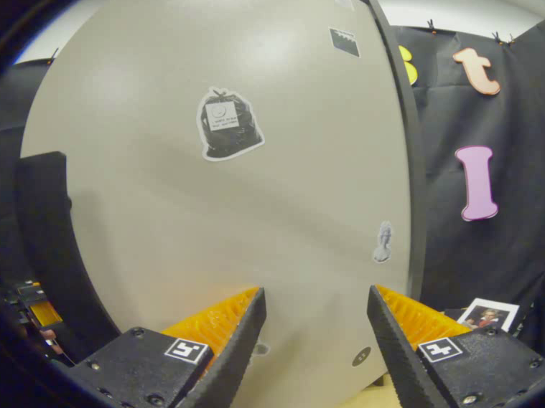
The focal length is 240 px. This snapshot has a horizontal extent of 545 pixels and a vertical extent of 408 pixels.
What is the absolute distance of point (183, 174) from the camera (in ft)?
0.386

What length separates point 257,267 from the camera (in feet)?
0.475

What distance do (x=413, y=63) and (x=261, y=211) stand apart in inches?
39.60

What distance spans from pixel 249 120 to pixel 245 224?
2.92 inches

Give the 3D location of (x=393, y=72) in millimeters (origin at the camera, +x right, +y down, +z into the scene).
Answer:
(160, -215, 242)

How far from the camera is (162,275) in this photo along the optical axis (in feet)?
0.366

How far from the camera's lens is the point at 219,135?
0.128m

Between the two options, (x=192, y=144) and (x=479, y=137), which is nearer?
(x=192, y=144)

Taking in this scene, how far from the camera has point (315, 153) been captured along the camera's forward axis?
0.170 meters

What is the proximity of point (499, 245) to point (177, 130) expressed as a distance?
96.5cm

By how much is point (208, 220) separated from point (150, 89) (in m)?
0.092

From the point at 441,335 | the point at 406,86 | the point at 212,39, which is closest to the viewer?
the point at 441,335

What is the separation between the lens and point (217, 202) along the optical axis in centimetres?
13.0

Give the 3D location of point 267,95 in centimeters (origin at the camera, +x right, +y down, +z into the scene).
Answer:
(-0.6, -8.5, 14.4)

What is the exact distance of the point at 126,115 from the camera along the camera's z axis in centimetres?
9.6

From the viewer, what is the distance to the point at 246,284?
0.460 ft

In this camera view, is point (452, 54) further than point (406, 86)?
Yes

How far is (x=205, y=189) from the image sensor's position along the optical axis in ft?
0.411

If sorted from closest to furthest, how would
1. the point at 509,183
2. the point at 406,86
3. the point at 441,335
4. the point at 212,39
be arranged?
the point at 441,335 < the point at 212,39 < the point at 406,86 < the point at 509,183

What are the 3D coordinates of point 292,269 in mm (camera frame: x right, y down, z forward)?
(13, 54, 161)

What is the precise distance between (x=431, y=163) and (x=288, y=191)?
2.446ft

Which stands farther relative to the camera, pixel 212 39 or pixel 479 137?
pixel 479 137

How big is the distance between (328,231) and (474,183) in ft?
2.494
